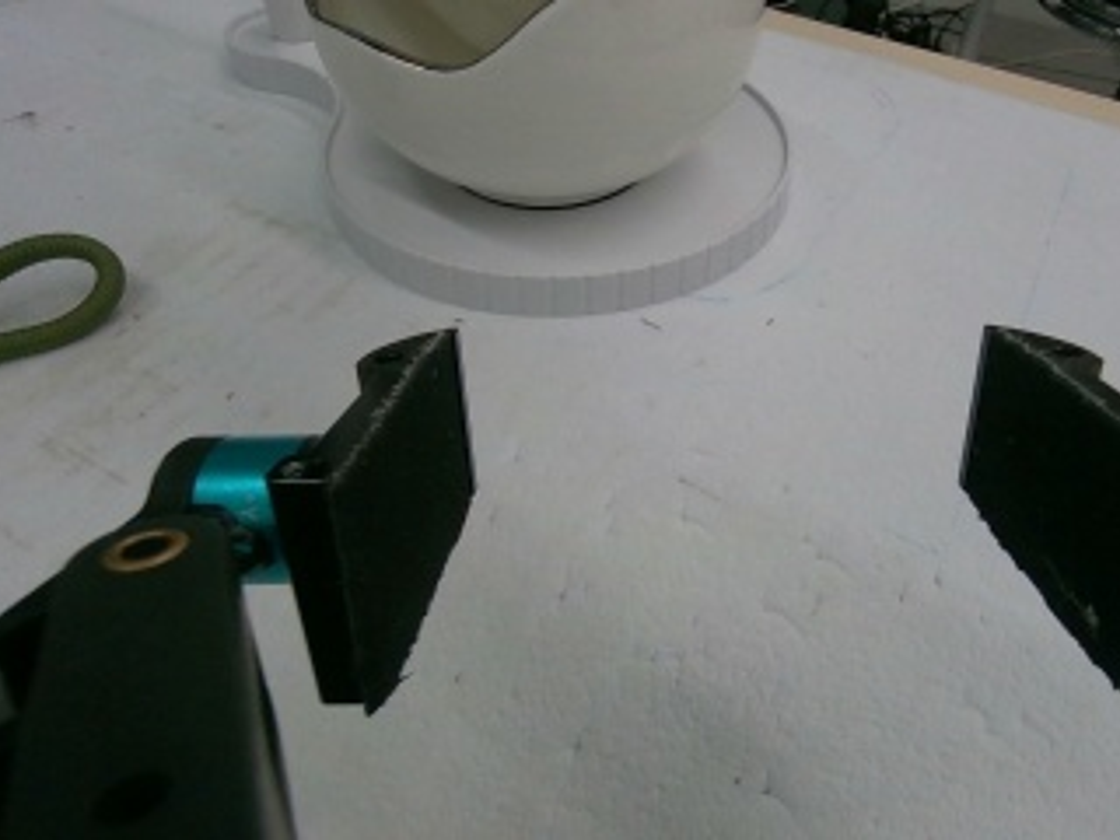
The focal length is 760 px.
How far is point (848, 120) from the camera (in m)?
0.321
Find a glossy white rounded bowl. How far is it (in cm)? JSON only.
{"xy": [551, 99], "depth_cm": 19.1}
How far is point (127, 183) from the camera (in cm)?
26.9
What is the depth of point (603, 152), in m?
0.210
